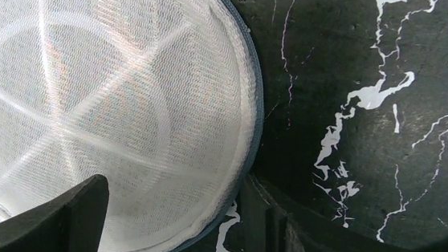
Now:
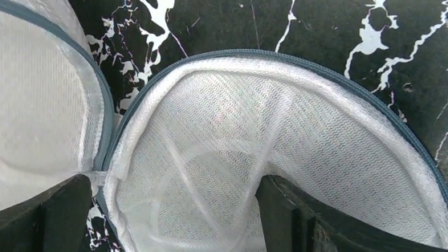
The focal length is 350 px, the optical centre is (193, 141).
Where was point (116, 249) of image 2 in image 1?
hidden
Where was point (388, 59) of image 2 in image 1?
out of view
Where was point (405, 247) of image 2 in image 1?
on the gripper
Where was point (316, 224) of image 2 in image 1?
on the gripper
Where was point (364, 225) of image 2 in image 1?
on the gripper
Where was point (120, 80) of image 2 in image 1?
hidden
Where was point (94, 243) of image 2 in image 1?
hidden
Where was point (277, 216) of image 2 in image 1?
on the gripper
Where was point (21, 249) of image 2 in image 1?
on the gripper
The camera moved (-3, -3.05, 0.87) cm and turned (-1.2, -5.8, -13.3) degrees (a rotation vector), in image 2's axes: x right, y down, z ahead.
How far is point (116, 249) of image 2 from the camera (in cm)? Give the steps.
Match in image 1: hidden, so can't triangulate
Depth by eye ≈ 21.9 cm
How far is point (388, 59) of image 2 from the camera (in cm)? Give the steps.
Match in image 1: out of view, so can't triangulate
Depth by eye ≈ 11.8 cm
